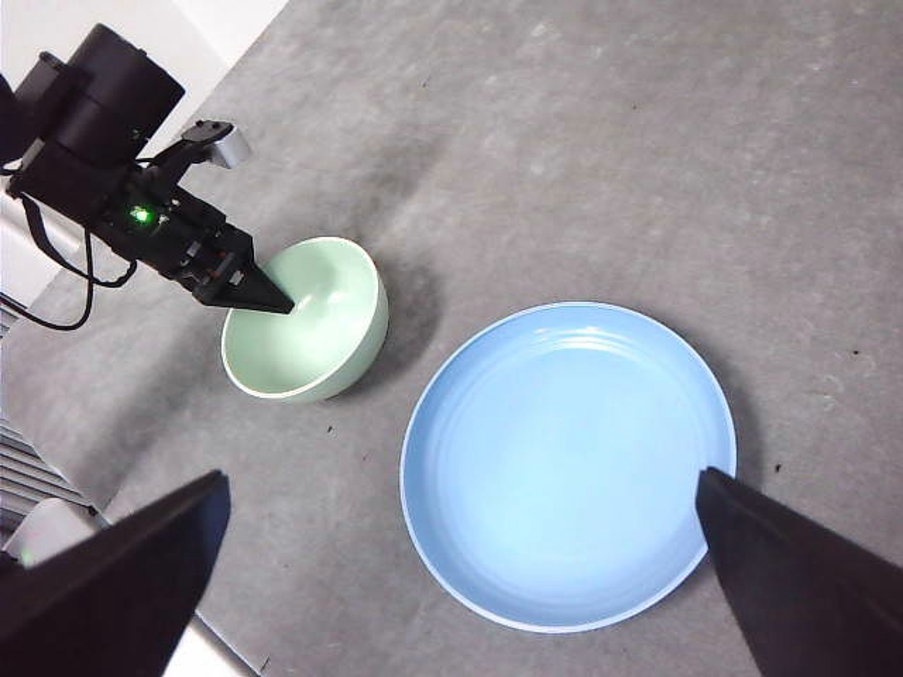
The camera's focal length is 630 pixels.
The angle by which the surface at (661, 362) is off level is 54°.
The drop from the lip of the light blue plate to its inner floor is 2.2 centimetres.
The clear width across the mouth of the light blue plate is 18.6 centimetres.
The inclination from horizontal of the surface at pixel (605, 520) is 1°.
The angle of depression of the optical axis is 52°.
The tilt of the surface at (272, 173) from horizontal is 0°.
